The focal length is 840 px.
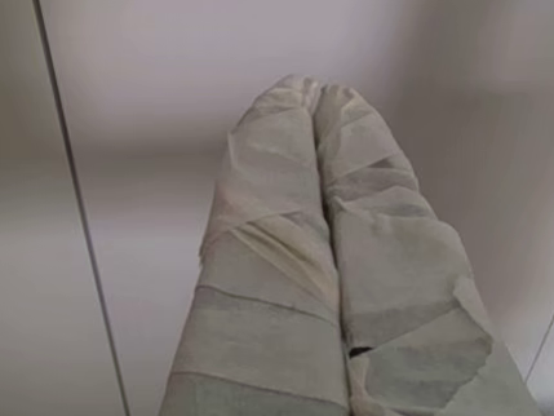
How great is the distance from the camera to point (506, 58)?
2.094 ft

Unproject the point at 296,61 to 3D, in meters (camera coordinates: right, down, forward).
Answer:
(0.013, -0.107, 0.609)

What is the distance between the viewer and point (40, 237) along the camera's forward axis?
0.715 m

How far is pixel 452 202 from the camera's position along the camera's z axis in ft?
2.479

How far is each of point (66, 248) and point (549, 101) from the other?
1.367 feet

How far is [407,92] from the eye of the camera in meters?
0.648

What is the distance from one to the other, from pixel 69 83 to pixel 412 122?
26.6 centimetres

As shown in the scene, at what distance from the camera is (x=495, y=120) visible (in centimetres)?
68.6

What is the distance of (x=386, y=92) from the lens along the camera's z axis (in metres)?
0.645

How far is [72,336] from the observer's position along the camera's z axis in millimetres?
839

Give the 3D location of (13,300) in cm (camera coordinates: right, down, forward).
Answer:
(-24.3, 8.3, 77.9)

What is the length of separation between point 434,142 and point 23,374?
483mm

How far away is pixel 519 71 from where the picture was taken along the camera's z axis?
0.650m

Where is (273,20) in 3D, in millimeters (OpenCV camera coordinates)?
(-4, -130, 577)

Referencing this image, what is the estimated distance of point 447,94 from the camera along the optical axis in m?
0.657
